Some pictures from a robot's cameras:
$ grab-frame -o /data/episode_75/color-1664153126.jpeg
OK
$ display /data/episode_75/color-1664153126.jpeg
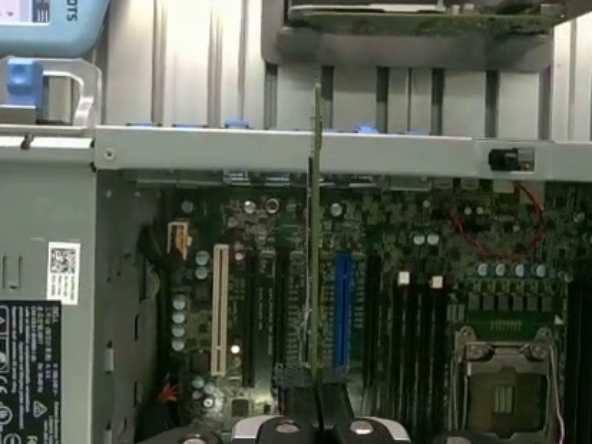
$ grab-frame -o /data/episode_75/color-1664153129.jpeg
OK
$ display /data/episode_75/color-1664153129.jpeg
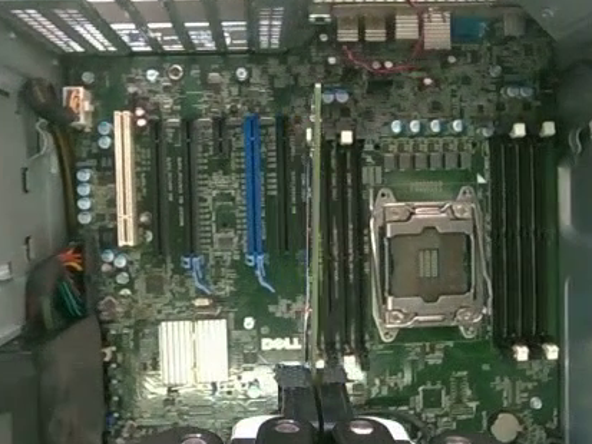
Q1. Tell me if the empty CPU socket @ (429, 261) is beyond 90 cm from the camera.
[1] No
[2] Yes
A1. 1

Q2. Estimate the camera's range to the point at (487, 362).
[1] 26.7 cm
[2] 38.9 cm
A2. 2

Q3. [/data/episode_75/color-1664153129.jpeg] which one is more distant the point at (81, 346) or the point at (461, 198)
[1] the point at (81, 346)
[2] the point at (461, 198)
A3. 2

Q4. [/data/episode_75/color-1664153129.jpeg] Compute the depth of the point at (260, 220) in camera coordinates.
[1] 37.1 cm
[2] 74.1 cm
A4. 1

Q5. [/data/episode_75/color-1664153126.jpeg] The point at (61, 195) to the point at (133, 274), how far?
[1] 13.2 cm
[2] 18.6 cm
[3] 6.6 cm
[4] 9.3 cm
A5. 4

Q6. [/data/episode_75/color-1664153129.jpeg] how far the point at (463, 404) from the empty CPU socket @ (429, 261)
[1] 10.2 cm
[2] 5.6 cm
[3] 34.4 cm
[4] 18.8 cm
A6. 1

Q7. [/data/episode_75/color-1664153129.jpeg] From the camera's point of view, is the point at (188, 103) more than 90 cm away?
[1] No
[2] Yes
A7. 1

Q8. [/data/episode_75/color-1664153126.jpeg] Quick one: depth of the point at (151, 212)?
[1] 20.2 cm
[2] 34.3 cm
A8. 2

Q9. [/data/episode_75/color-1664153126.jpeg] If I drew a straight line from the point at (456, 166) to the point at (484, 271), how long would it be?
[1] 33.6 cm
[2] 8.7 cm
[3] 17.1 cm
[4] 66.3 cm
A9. 3

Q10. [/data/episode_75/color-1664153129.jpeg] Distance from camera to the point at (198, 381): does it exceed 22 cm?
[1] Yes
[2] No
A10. 1

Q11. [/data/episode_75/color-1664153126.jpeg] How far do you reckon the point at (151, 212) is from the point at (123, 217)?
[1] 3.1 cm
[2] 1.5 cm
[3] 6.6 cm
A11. 3

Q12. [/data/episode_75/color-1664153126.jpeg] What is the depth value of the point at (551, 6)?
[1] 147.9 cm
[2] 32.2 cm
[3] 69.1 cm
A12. 2

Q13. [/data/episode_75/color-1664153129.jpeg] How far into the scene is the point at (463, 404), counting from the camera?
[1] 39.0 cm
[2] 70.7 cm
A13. 1

